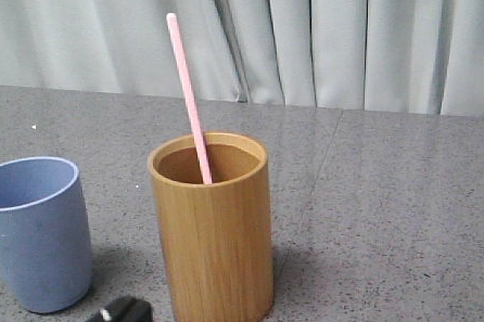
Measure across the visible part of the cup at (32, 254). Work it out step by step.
Physical size ≈ 12.0 cm
Edge pixels: (15, 161), (44, 313)
Apparent size = √((44 − 15)² + (313 − 161)²) = 155 px
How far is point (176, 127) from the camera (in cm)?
73.3
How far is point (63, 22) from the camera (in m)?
0.815
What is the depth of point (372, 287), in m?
0.443
